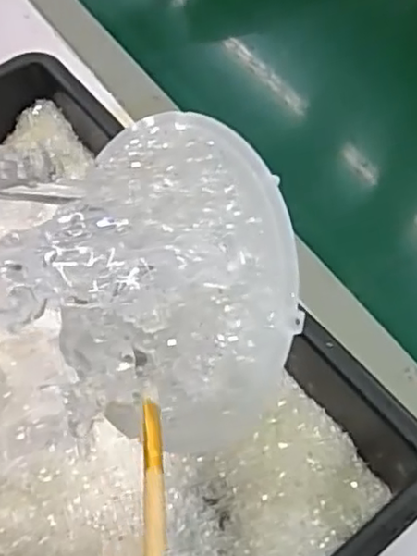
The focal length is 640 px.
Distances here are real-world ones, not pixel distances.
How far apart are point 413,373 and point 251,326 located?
247 millimetres

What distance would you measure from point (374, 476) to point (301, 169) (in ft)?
2.266

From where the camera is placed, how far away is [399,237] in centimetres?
99.1

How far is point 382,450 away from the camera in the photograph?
1.209 feet

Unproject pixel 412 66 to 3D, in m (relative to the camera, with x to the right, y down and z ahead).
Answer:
(0.253, -0.260, 0.783)

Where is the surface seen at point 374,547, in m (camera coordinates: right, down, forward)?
(0.077, 0.124, 0.292)

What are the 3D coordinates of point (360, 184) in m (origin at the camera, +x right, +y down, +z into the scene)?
(0.233, -0.142, 0.973)

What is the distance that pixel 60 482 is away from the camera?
0.368 m

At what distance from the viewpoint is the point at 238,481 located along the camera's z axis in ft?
1.267

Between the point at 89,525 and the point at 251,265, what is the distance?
20.8 cm

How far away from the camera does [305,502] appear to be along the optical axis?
0.351 meters

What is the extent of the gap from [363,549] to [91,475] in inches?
6.21

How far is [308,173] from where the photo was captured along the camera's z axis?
39.22 inches

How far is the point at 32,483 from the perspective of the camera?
369mm

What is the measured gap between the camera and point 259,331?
22.1 cm

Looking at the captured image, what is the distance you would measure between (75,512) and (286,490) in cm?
11.8

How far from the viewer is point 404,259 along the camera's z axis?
3.299 feet

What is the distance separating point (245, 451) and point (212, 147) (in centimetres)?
21.7
